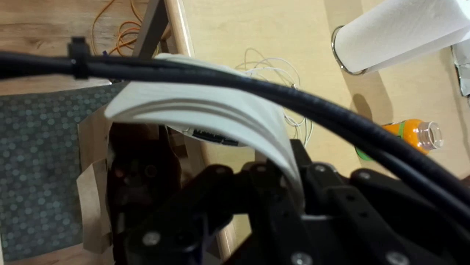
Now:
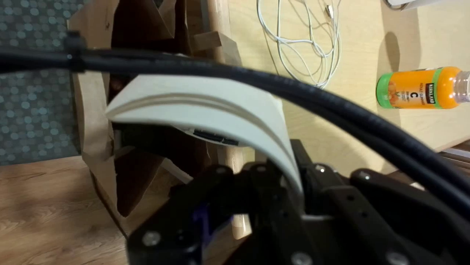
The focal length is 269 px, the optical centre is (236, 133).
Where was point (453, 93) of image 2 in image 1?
[419, 143]
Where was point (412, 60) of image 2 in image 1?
[385, 115]
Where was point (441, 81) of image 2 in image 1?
[406, 133]
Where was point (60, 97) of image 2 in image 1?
[71, 190]
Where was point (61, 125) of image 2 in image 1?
[71, 216]
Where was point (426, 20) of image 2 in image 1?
[389, 78]
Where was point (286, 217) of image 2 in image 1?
on the gripper
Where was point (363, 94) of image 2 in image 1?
[343, 150]
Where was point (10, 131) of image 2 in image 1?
[26, 227]
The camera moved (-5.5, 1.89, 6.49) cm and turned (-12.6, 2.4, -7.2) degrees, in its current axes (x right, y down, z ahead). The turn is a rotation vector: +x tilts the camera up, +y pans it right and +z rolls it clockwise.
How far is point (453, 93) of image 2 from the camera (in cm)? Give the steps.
Match in image 1: (419, 143)
Lens distortion: small
With the camera's turn undone = (419, 143) rotated by (12.6, -2.4, 7.2) degrees = (405, 106)
Parallax in x = 405 - 453 = -48 px
Pixels from centre = 405 - 236 = 169 px
Depth = (focal length * move right - pixels from centre * move ahead) / parallax = (269 * (-5.5) - 169 * 6.49) / (-48) = (-1479.5 - 1096.81) / (-48) = -2576.31 / (-48) = 53.7 cm
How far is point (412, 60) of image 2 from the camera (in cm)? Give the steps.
Match in image 1: (385, 115)
Lens distortion: small
With the camera's turn undone = (385, 115) rotated by (12.6, -2.4, 7.2) degrees = (380, 74)
Parallax in x = 380 - 412 = -32 px
Pixels from centre = 380 - 236 = 144 px
Depth = (focal length * move right - pixels from centre * move ahead) / parallax = (269 * (-5.5) - 144 * 6.49) / (-32) = (-1479.5 - 934.56) / (-32) = -2414.06 / (-32) = 75.4 cm
